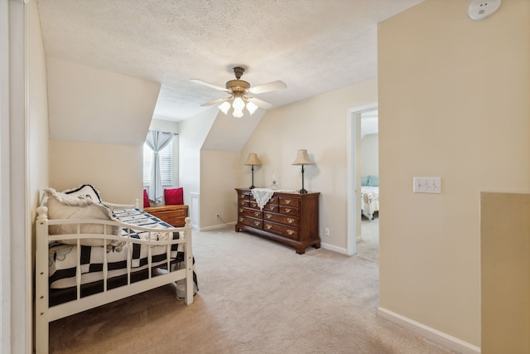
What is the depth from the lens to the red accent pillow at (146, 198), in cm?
447.3
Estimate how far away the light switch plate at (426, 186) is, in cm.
163.4
